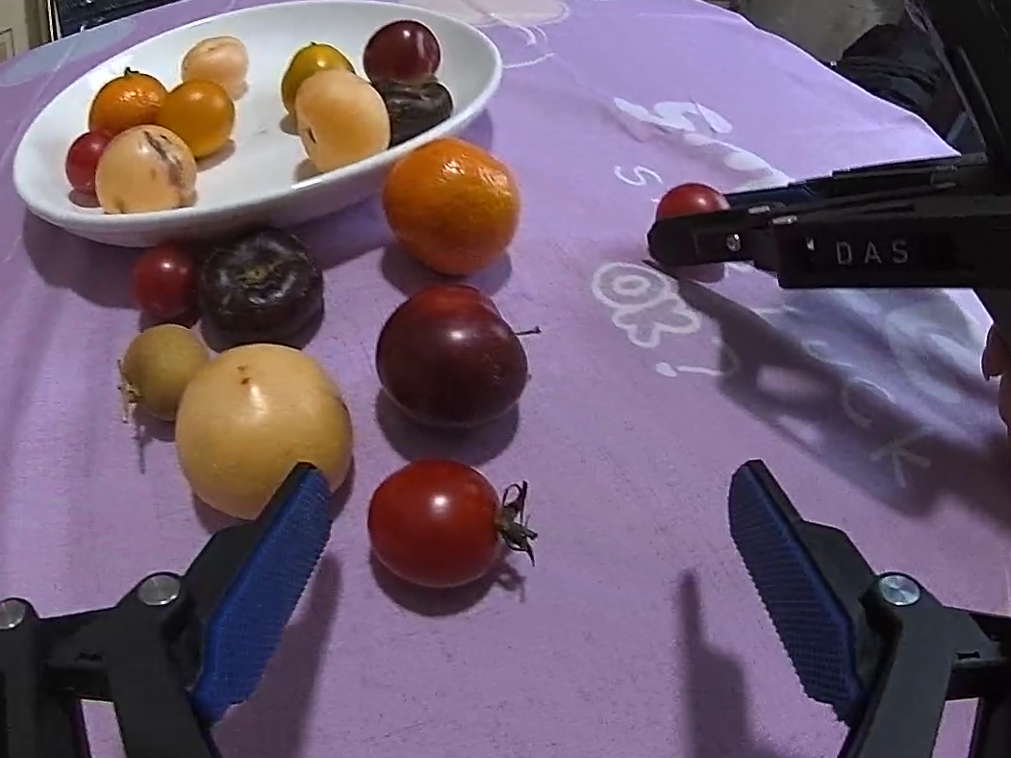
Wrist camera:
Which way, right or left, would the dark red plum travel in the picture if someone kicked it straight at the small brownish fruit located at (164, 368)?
Left
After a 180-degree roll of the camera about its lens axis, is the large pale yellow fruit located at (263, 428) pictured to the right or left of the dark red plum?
Right
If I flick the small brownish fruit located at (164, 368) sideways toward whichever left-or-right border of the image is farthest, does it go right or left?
Right
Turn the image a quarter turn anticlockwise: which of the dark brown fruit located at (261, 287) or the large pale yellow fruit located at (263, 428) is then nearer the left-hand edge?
The dark brown fruit
